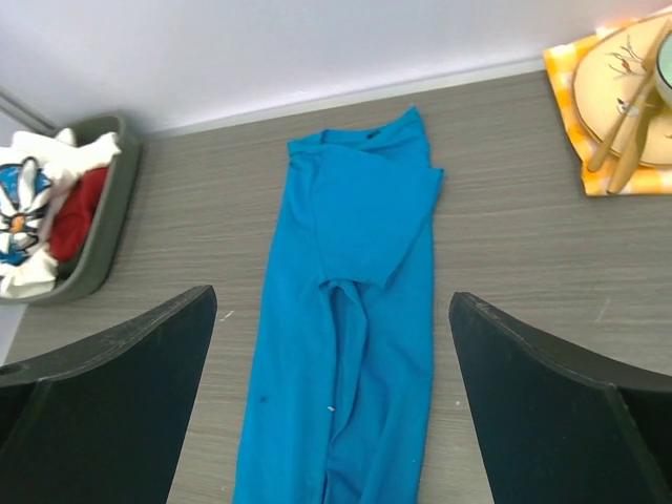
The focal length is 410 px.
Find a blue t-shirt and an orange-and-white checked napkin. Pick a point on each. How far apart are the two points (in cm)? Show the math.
Blue t-shirt: pixel (357, 294), depth ≈ 46.8 cm
Orange-and-white checked napkin: pixel (569, 107), depth ≈ 46.7 cm
Gap across the image ≈ 32.4 cm
Depth gap = 46.8 - 46.7 = 0.1 cm
Total distance = √(gap across the image² + depth gap²) = √(32.4² + 0.1²) = 32.4 cm
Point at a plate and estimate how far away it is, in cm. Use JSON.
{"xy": [630, 95], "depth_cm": 43.5}
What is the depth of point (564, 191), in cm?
44.9
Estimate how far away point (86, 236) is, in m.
0.624
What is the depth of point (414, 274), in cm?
46.5
